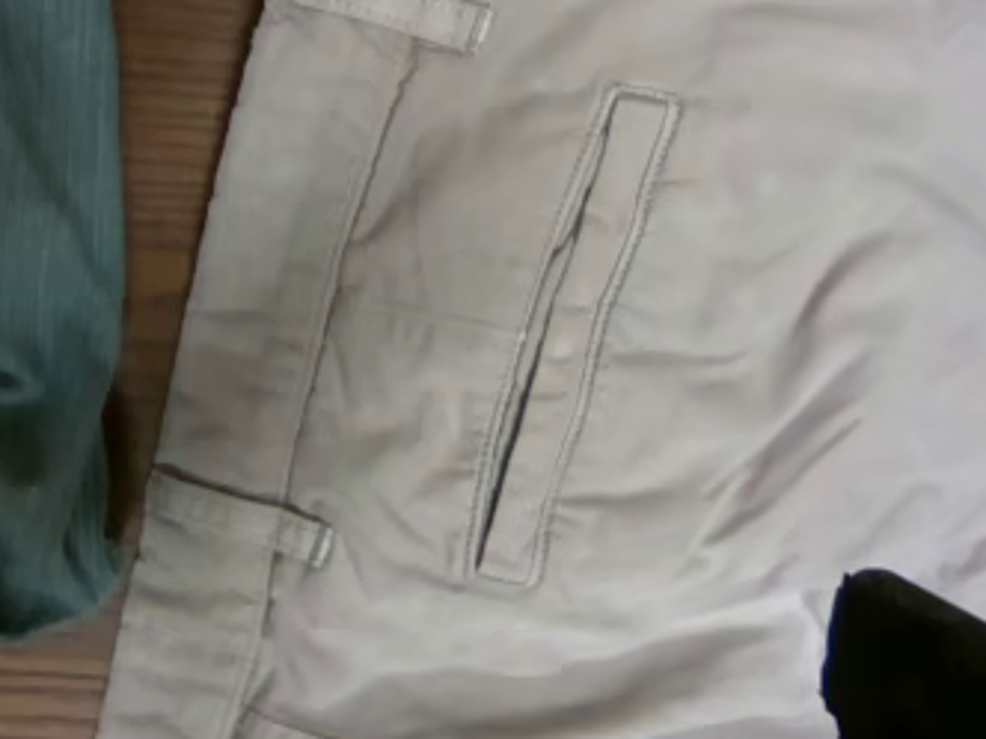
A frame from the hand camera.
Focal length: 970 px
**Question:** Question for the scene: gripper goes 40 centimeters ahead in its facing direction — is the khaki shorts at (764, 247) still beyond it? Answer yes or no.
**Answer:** No.

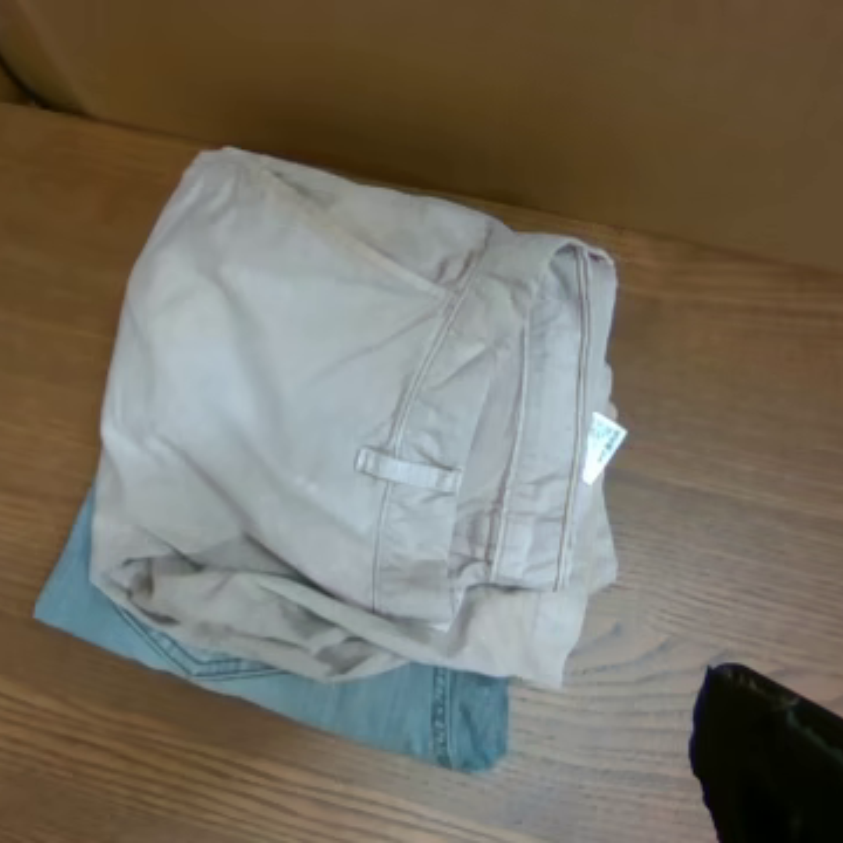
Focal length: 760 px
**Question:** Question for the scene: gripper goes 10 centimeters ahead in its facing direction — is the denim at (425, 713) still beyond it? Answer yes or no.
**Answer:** Yes.

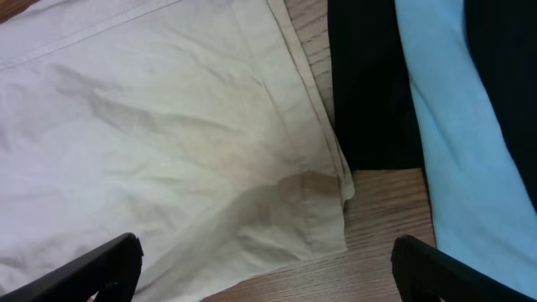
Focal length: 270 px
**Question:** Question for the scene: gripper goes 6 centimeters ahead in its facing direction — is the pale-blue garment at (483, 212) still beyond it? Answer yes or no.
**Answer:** Yes.

